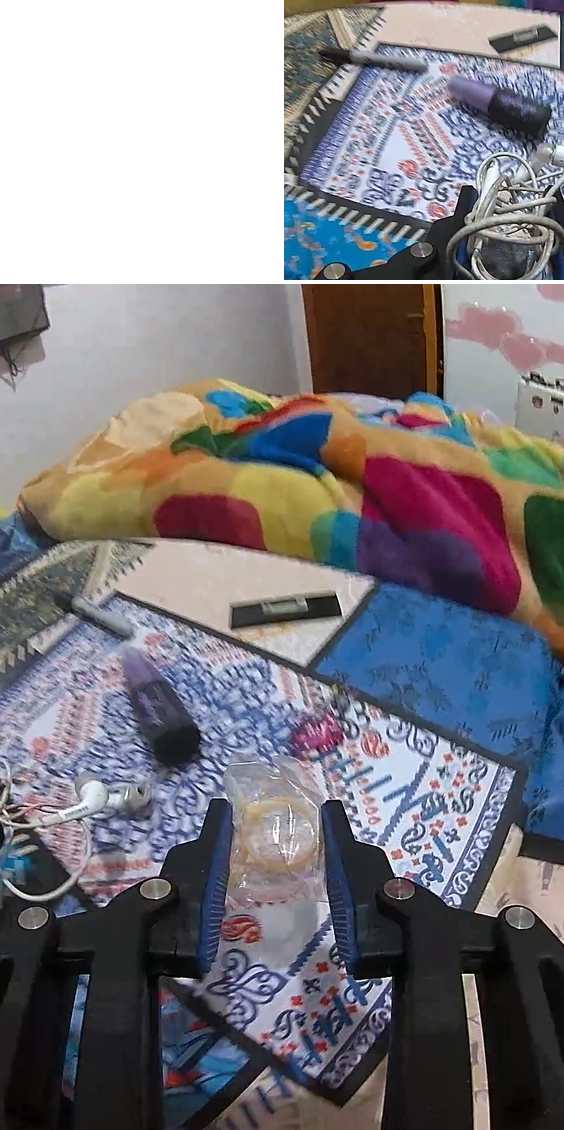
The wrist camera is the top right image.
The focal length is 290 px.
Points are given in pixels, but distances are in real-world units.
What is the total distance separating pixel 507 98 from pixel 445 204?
90 mm

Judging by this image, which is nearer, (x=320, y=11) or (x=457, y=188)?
(x=457, y=188)

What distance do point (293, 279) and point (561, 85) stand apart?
0.275 meters

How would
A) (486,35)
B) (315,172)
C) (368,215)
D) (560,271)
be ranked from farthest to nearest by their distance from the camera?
(486,35)
(315,172)
(368,215)
(560,271)

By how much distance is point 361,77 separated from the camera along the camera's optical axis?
280 mm

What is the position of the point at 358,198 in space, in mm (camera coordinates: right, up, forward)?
(-49, -42, 207)

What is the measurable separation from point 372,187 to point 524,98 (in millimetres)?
131

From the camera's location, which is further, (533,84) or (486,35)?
(486,35)

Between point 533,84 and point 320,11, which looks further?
point 320,11

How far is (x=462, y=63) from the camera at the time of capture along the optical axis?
271mm

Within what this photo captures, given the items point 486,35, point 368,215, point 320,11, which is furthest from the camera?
point 320,11

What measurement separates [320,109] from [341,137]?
0.045m

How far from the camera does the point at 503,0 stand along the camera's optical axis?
36.6cm

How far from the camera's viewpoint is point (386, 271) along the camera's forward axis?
7.8cm

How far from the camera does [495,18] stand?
12.23 inches

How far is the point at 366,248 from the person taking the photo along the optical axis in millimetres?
184

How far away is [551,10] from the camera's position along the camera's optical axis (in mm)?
349

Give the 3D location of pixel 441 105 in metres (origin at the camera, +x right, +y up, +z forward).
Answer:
(0.014, 0.028, 0.245)

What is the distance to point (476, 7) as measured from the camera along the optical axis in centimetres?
32.9

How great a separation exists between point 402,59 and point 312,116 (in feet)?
0.329

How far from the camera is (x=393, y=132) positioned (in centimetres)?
23.6

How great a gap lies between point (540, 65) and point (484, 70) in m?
0.055

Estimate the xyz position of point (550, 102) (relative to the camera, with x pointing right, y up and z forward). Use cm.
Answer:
(10.7, 3.2, 23.1)
